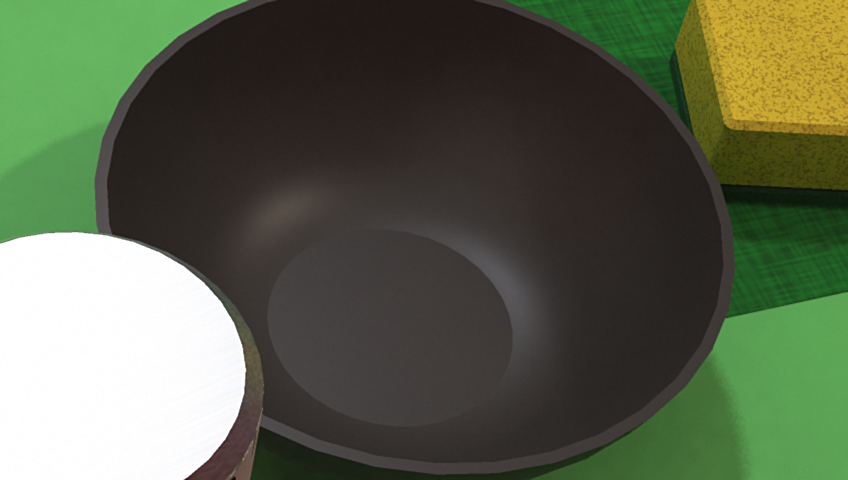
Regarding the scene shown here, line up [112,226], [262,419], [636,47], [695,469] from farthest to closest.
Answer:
1. [636,47]
2. [695,469]
3. [112,226]
4. [262,419]

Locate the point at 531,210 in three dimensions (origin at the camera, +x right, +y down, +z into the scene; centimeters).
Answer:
(3.0, -0.8, 58.5)

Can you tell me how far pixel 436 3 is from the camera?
0.578 meters

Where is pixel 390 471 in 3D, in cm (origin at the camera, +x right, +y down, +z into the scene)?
(-0.7, 5.2, 47.6)

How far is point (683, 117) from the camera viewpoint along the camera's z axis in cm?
63.2

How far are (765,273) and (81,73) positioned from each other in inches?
7.99

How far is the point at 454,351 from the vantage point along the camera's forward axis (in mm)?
561

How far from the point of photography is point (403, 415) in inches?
21.46

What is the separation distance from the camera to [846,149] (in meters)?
0.603

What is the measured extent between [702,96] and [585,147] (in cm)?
5.3

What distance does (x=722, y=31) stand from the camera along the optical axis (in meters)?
0.615

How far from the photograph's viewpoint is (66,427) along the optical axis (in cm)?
39.9

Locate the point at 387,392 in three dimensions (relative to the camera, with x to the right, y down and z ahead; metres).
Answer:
(-0.009, 0.039, 0.549)

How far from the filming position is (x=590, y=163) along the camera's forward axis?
1.897 feet

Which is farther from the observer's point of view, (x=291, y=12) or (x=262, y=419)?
(x=291, y=12)

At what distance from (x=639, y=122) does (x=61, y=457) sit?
0.737ft

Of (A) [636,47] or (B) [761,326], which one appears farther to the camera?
(A) [636,47]

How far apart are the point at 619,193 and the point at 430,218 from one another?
0.176 ft

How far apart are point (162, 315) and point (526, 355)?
16.4 centimetres

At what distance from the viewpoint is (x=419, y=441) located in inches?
21.23

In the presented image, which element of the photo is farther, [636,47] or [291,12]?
[636,47]

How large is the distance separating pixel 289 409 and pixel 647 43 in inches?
7.34

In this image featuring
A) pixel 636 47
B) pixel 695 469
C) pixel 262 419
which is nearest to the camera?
pixel 262 419
